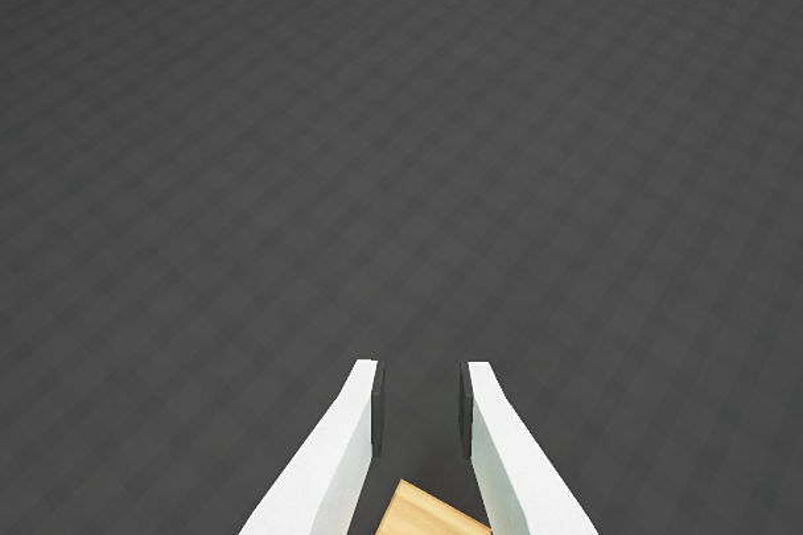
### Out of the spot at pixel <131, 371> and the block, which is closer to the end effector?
The block.

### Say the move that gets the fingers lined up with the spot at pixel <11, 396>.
Left by 10.2 in, down by 3.7 in.

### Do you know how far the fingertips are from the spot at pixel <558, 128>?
About 13.6 in.

